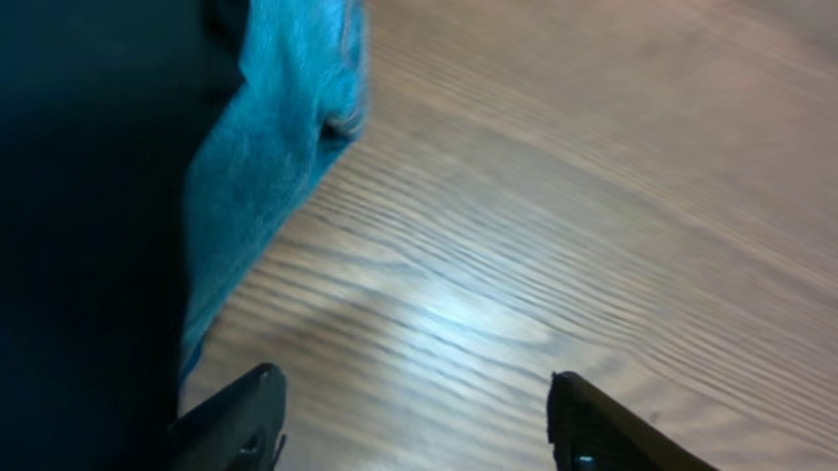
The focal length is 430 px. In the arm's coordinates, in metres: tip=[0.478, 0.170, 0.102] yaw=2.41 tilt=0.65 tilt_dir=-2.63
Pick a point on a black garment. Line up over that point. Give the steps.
Black garment: at (121, 77)
Spot straight below the gripper: (364, 343)
Offset right in the picture ≈ -0.111 m
Offset up in the picture ≈ 0.116 m
Picture right, in the arm's axes = (cos(yaw), sin(yaw)) = (cos(2.41), sin(2.41)) = (-0.744, 0.668)
Picture up, in the arm's axes = (-sin(yaw), cos(yaw)) = (-0.668, -0.744)
Move = offset right × picture right + offset up × picture up = -0.111 × (-0.744, 0.668) + 0.116 × (-0.668, -0.744) = (0.005, -0.160) m
Target = tip + move = (0.478, 0.170) + (0.005, -0.160) = (0.483, 0.010) m
Length of the move = √(0.005² + (-0.160)²) = 0.160 m
Lined up before the move (within 0.02 m)? 0.160 ≥ 0.02, so no
